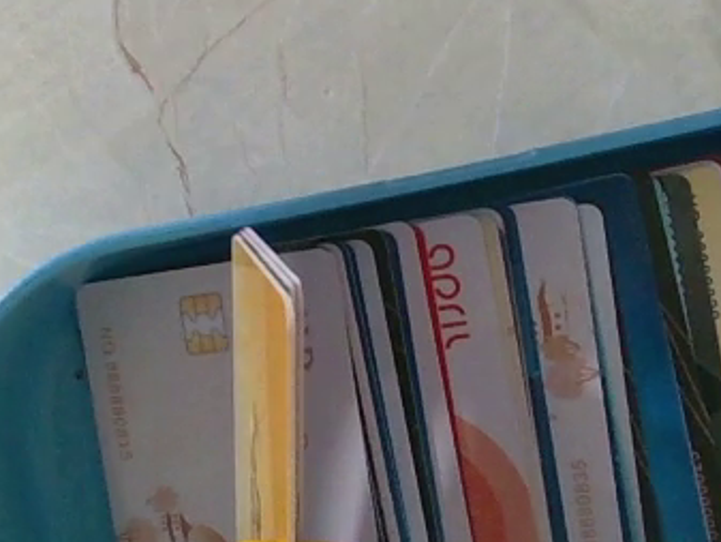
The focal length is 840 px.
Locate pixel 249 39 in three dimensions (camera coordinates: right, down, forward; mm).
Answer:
(-24, -49, 179)

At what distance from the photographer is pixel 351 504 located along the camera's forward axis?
0.16 metres

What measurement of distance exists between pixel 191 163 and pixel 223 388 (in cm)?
5.0

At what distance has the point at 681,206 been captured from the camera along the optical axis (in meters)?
0.16

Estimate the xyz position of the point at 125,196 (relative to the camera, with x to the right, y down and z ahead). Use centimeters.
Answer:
(-5.0, -1.6, 17.6)

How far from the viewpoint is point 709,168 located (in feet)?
0.54

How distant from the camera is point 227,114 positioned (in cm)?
17.8

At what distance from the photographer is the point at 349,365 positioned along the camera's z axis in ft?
0.51

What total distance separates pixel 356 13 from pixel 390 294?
2.55 inches

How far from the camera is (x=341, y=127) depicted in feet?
0.60

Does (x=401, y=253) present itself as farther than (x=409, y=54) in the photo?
No

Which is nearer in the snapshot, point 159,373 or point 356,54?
point 159,373

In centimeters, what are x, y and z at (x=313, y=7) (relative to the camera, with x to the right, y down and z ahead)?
(-1.0, -5.6, 18.1)

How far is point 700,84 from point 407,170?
68mm

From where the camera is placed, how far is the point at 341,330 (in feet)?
0.51

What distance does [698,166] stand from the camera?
16.4 centimetres

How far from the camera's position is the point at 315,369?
154 mm

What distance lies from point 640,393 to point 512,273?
3.4 centimetres

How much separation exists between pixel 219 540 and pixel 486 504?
52 millimetres

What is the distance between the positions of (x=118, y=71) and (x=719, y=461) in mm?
144
